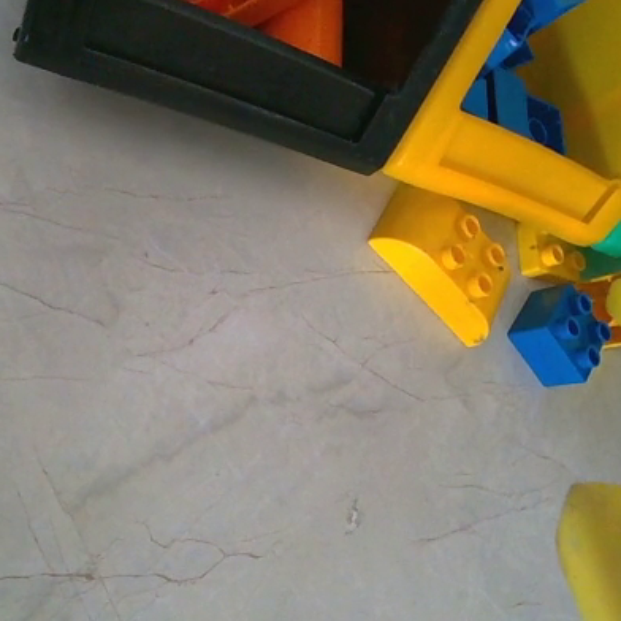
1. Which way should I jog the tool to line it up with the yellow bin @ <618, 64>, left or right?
right
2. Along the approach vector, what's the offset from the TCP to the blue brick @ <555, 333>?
15.2 cm
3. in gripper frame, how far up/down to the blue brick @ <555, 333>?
5.8 cm down
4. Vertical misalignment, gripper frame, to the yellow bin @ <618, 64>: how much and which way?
4.1 cm up
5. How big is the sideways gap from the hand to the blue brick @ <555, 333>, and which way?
12.9 cm to the right
